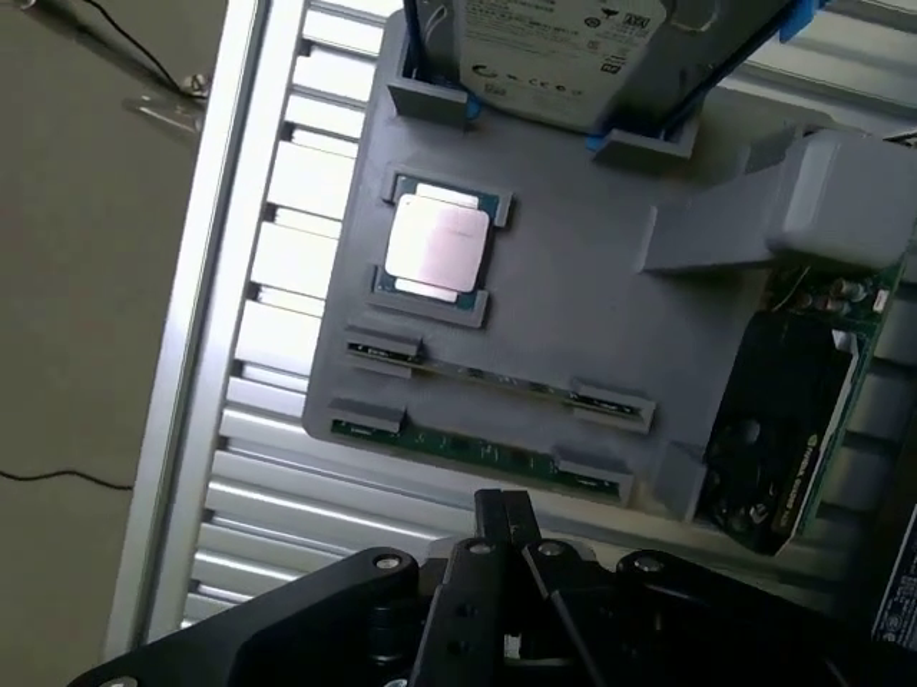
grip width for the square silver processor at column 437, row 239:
1.7 inches
